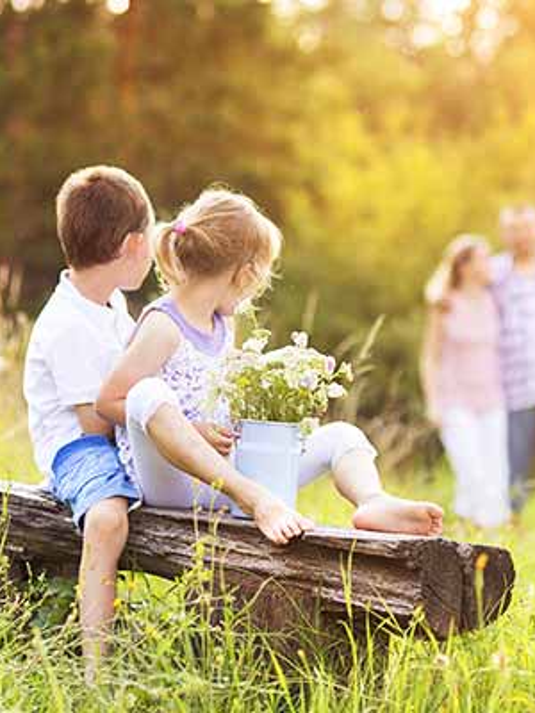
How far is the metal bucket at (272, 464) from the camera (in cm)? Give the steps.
Opposite edges: (289, 422), (290, 507)
Physical size ≈ 22.0 cm
Size in the image = sqrt((290 - 289)^2 + (507 - 422)^2) = 85 px
Focal length ≈ 1350 px
Depth = focal length * physical size / size in the image = 1350 * 22.0 / 85 = 349.4 cm
